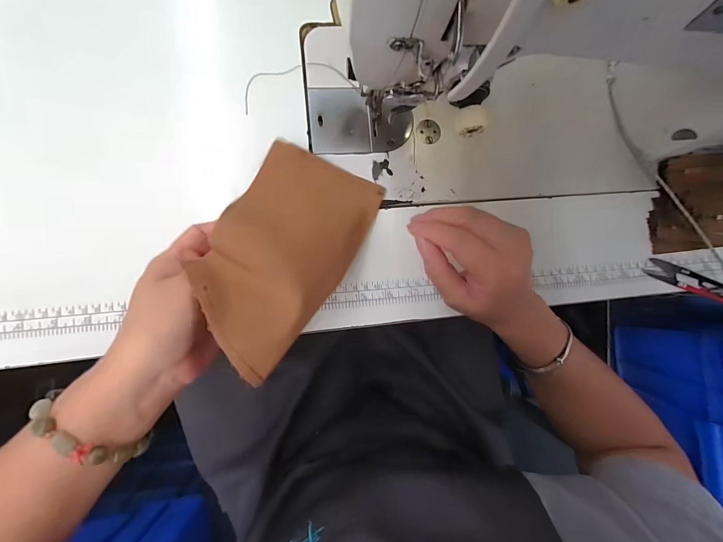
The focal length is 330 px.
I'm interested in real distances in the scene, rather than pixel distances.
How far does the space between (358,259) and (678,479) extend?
324mm

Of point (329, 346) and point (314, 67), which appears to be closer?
point (314, 67)

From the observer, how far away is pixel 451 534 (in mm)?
233

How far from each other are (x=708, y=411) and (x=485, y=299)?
0.47 meters

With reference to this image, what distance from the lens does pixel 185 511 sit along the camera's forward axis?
1.892ft

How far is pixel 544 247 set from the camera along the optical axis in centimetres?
43.6

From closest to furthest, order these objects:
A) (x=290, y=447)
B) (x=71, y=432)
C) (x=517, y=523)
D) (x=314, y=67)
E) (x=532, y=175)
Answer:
1. (x=71, y=432)
2. (x=517, y=523)
3. (x=314, y=67)
4. (x=532, y=175)
5. (x=290, y=447)

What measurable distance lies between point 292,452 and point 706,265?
0.52 meters

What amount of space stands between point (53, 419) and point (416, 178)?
32.2 cm

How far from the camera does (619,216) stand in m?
0.35

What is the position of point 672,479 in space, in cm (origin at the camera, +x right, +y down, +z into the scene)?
(25.5, 17.1, 26.7)

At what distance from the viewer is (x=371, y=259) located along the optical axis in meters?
0.32

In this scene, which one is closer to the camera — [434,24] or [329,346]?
[434,24]

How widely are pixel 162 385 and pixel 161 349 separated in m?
0.03

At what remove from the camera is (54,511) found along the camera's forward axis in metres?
0.22

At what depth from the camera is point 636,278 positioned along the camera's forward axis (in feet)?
1.12

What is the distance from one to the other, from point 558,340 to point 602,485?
118 millimetres

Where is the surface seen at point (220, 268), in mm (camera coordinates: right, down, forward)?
(-104, -3, 250)

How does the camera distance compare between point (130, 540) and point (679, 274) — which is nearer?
point (679, 274)

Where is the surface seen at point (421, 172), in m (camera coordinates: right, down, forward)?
(0.060, -0.098, 0.325)

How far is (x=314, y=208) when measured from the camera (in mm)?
292

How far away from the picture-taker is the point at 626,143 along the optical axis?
336mm

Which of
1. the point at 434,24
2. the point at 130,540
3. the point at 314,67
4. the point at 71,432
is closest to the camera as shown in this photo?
the point at 434,24
